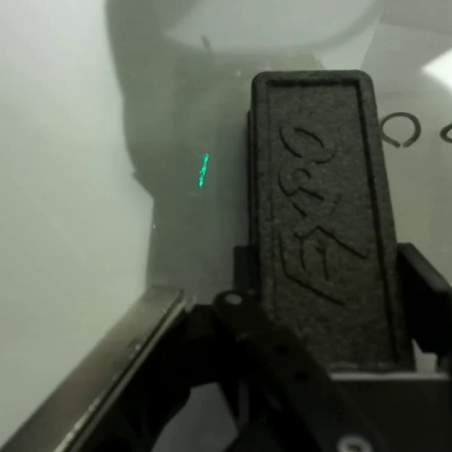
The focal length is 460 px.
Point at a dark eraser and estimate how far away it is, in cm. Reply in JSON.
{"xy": [323, 239], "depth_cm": 15.0}
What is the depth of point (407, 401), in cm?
8.9
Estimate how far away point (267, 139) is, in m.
0.164
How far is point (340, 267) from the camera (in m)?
0.146
